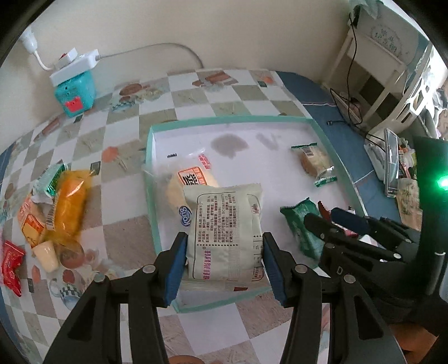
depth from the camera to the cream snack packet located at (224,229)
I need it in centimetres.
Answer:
Close to 11.1 centimetres.
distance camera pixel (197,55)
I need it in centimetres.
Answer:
Its depth is about 31.7 centimetres.
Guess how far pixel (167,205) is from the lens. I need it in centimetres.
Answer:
Pixel (167,205) sits about 19.7 centimetres away.
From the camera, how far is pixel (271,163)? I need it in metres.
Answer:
0.249 metres.
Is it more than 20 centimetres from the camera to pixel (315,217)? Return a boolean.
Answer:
False
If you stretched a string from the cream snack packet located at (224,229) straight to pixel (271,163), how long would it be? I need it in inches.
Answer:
I'd say 6.7 inches.
